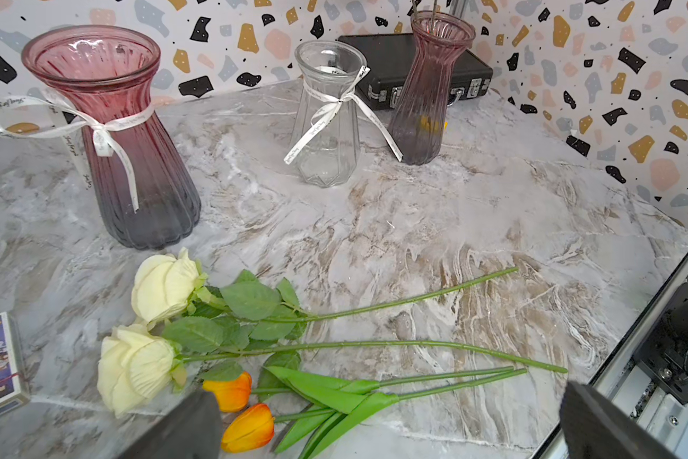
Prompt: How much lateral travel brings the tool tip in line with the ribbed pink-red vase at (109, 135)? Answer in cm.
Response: 25.9 centimetres to the left

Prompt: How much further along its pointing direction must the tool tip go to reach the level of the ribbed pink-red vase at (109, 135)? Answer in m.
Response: ~0.257 metres

